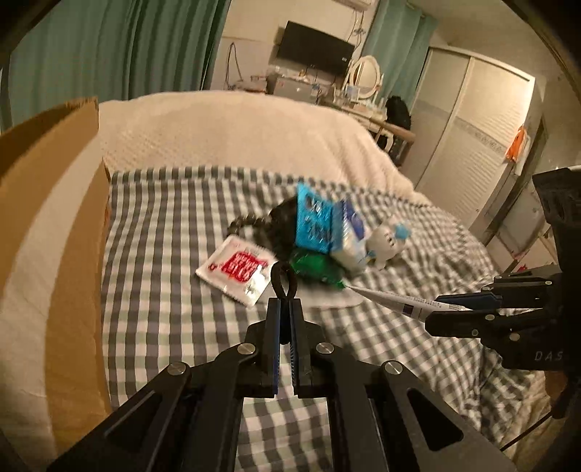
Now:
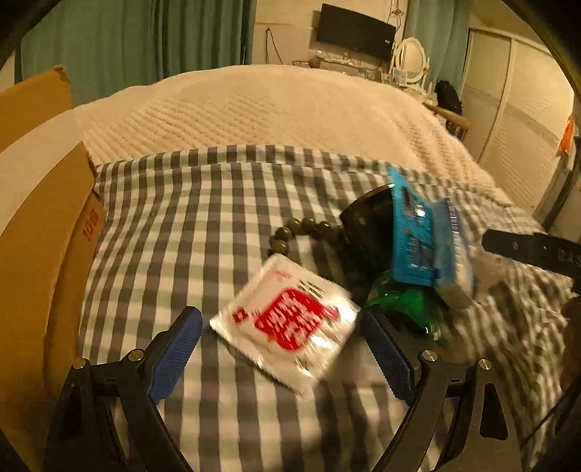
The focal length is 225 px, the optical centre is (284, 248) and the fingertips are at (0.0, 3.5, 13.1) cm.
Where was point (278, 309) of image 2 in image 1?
[233, 262]
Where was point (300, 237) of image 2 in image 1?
[246, 226]
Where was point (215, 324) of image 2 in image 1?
[198, 272]
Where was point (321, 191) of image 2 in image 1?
[260, 199]
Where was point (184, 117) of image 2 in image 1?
[164, 139]
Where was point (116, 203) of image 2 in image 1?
[117, 203]
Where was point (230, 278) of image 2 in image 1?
[205, 249]
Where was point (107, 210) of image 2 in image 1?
[110, 208]
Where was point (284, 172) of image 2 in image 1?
[236, 186]
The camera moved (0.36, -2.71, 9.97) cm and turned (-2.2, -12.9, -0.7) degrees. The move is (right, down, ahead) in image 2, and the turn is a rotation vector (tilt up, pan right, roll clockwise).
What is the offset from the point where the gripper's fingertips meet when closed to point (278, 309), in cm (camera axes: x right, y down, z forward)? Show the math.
Same point in image 1: (233, 262)
Lens distortion: small
Without the rotation = (233, 262) rotated by (2.2, 12.9, 0.7) degrees = (284, 253)
Disparity in y = 253 − 309 = -56 px
Pixels from centre = 253 − 248 = 5 px
Depth = (focal length × move down − pixels from centre × move ahead) ÷ disparity = (225 × (-2.71) − 5 × 9.97) ÷ (-56) = (-609.75 − 49.85) ÷ (-56) = -659.6 ÷ (-56) = 11.8 cm
Right of the camera = (x − centre x) × depth ÷ focal length = (278 − 284) × 11.8 ÷ 225 = -0.3 cm
Down from the camera = (y − centre y) × depth ÷ focal length = (309 − 248) × 11.8 ÷ 225 = 3.2 cm
From the fingertips = (right, down, depth) − fingertips = (-0.3, 3.2, 11.8) − (0.0, 3.5, 13.1) = (-0.3, -0.3, -1.3) cm
Is that point where the fingertips would close? yes
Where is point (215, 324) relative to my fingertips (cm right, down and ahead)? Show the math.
Same point in image 1: (198, 272)
Lens distortion: small
Without the rotation = (198, 272) rotated by (2.2, 12.9, 0.7) degrees = (252, 261)
Disparity in y = 261 − 324 = -63 px
Pixels from centre = 261 − 248 = 13 px
Depth = (focal length × move down − pixels from centre × move ahead) ÷ disparity = (225 × (-2.71) − 13 × 9.97) ÷ (-63) = (-609.75 − 129.61) ÷ (-63) = -739.36 ÷ (-63) = 11.7 cm
Right of the camera ≈ -3.9 cm
Down from the camera ≈ 4.3 cm
From the fingertips = (right, down, depth) − fingertips = (-3.9, 4.3, 11.7) − (0.0, 3.5, 13.1) = (-3.9, 0.8, -1.4) cm
Is that point where the fingertips would close? maybe
